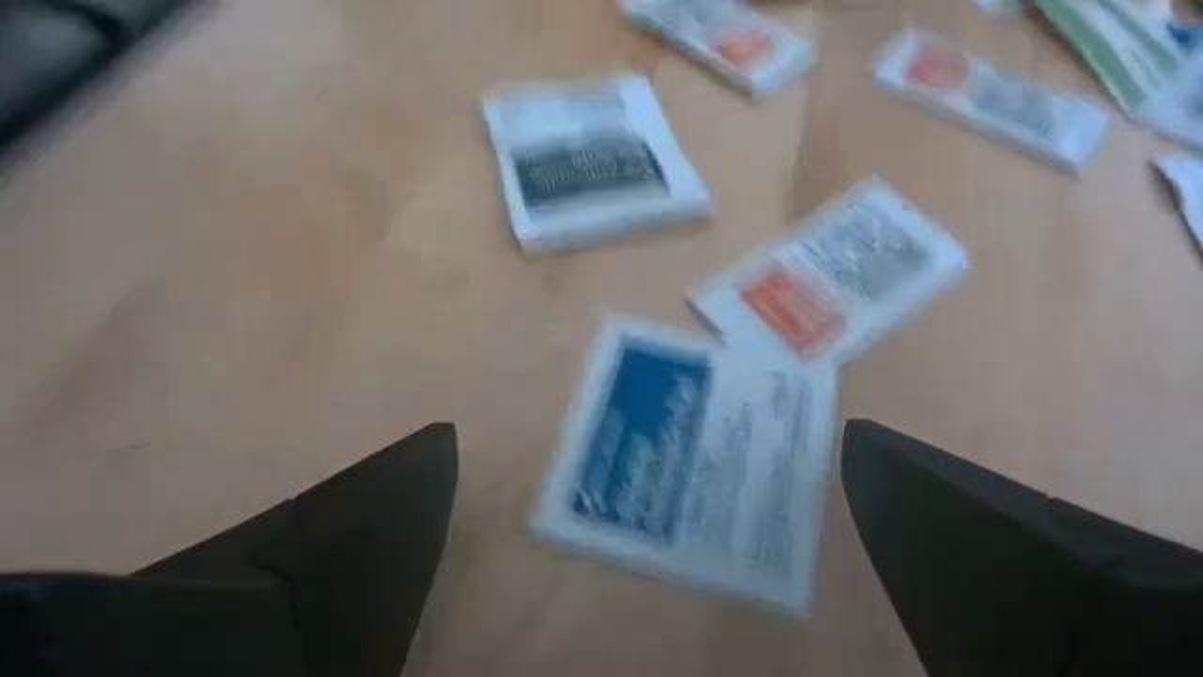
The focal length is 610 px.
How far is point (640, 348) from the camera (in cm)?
13.0
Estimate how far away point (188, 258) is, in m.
0.140
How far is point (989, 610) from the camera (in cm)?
7.2
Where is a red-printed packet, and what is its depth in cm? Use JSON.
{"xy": [833, 284], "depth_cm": 14.1}
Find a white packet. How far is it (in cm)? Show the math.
Location: (683, 497)
Edge pixels: (565, 420), (824, 493)
Size in pixels = √((824 − 565)² + (493 − 420)²) = 269 px
Real size ≈ 5.1 cm
Distance = focal length × real size ÷ size in pixels = 610 × 5.1 ÷ 269 = 11.6 cm
